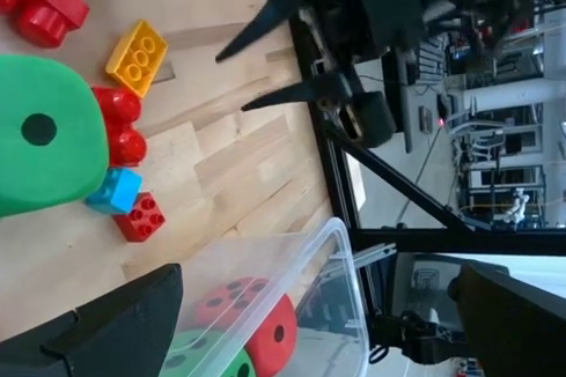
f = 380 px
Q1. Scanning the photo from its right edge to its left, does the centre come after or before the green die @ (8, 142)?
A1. before

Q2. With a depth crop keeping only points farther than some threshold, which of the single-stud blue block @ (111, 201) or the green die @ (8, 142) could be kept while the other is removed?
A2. the single-stud blue block

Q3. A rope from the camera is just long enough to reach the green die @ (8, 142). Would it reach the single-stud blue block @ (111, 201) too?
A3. no

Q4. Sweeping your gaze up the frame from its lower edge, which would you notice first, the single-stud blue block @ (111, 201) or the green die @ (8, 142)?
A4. the single-stud blue block

